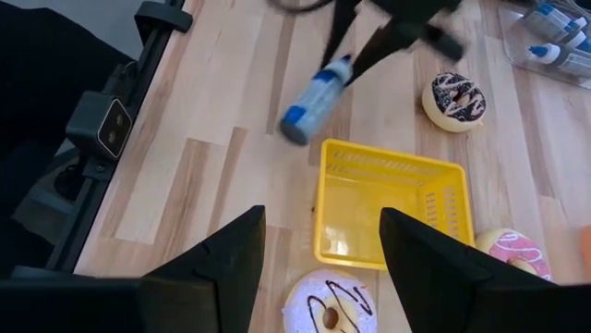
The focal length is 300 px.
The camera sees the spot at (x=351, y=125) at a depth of 37.0 cm.
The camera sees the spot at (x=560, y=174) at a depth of 41.7 cm.
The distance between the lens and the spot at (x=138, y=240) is 27.1 cm.
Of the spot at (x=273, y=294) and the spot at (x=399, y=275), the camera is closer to the spot at (x=399, y=275).
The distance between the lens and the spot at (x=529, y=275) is 6.2 cm.
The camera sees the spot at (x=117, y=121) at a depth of 27.2 cm.
